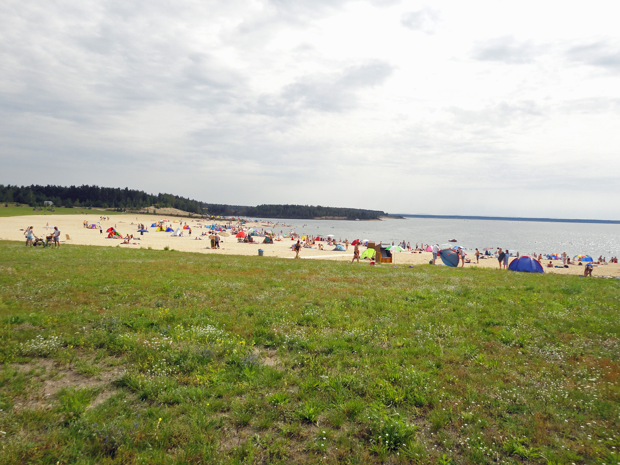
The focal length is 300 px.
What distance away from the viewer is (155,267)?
18.0 metres

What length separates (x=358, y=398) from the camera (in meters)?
5.83

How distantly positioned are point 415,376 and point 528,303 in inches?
337

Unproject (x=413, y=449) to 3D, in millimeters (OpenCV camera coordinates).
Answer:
(1572, 3322, 4672)

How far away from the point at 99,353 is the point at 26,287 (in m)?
7.73

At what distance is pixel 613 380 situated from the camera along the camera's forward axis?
6.39 metres

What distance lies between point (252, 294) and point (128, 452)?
8500 mm

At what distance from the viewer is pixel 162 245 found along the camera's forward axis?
47653 mm

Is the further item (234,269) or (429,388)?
(234,269)

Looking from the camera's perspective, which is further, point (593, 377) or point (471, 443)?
point (593, 377)

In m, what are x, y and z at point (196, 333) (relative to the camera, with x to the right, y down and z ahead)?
(-3.16, 2.82, 8.37)

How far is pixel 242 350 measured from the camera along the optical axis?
297 inches

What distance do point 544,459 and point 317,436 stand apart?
3.34m

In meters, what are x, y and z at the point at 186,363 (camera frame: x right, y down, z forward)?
(-2.82, 2.99, 6.83)

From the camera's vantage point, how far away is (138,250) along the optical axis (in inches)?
1101

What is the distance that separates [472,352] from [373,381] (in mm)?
3191

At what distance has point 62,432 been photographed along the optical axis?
4.56 m

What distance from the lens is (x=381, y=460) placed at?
4.52 meters

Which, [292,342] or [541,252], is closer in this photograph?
[292,342]

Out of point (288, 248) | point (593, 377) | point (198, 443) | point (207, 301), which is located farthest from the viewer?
point (288, 248)

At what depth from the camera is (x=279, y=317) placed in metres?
10.00

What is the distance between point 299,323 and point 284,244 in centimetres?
5434

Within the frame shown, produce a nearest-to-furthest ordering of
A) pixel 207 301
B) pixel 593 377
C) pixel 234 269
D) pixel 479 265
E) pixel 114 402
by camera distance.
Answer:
pixel 114 402 < pixel 593 377 < pixel 207 301 < pixel 234 269 < pixel 479 265
